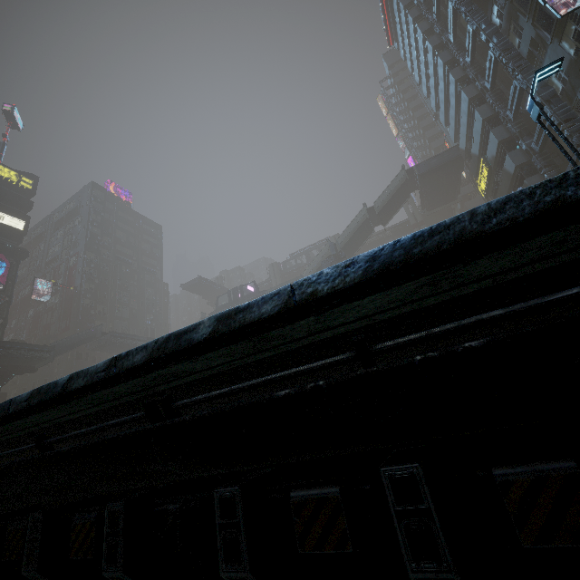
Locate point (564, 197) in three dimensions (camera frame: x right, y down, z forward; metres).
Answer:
(0.90, -0.30, 0.95)

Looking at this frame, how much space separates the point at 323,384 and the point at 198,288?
2520 inches

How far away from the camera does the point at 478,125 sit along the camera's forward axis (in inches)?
1113

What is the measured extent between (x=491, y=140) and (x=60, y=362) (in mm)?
62168

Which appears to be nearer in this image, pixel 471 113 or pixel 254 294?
pixel 471 113

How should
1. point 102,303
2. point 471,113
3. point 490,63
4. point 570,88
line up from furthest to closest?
point 102,303, point 471,113, point 490,63, point 570,88

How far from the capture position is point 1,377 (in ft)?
102

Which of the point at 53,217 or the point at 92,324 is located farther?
the point at 53,217

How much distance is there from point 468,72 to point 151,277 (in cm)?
6118

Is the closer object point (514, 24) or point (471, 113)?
point (514, 24)

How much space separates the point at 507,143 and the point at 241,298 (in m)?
37.3

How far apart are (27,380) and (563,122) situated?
70.2 meters

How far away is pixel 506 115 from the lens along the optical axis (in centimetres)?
2491

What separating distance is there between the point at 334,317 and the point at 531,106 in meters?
10.3

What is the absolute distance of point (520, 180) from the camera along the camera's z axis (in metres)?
25.3

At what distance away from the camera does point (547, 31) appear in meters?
20.0

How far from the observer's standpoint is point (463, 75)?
29000mm

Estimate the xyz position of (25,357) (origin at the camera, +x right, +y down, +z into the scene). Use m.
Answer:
(-28.65, 7.32, 31.45)

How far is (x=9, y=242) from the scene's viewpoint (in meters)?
43.6

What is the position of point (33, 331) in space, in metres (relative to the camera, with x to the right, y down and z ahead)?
(-45.27, 7.29, 51.28)

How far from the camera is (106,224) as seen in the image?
2325 inches

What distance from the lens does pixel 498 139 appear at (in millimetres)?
25656

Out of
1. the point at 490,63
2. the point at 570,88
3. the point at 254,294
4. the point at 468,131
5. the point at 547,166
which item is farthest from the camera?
the point at 254,294
